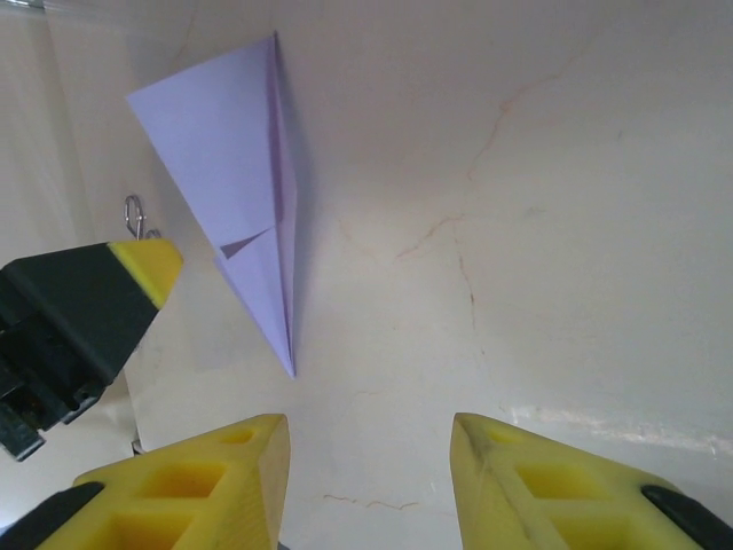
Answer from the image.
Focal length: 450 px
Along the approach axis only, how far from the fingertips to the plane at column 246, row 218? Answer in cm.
19.1
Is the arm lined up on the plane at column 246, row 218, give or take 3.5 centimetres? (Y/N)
N
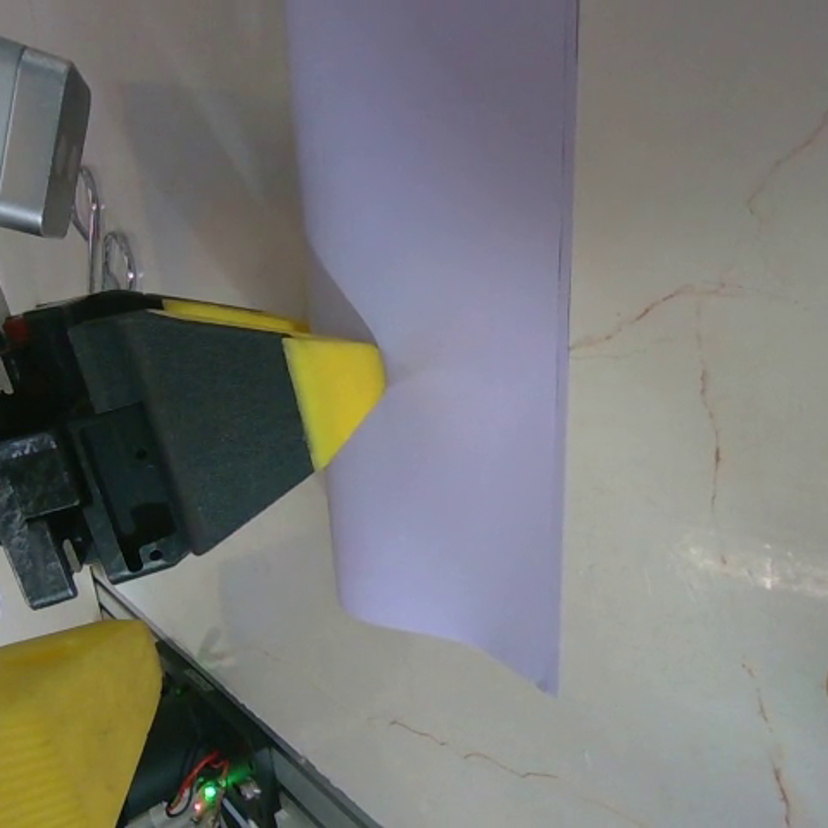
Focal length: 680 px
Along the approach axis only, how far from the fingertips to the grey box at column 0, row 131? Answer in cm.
10.6
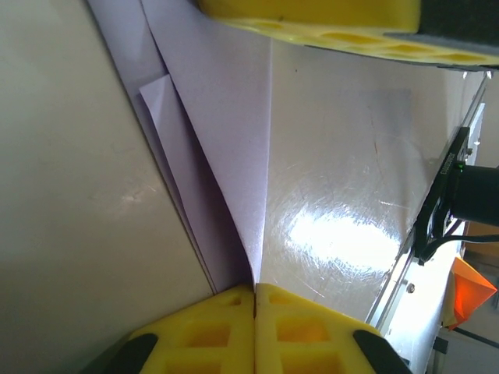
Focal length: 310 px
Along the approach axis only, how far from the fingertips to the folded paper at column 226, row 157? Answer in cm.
0.6
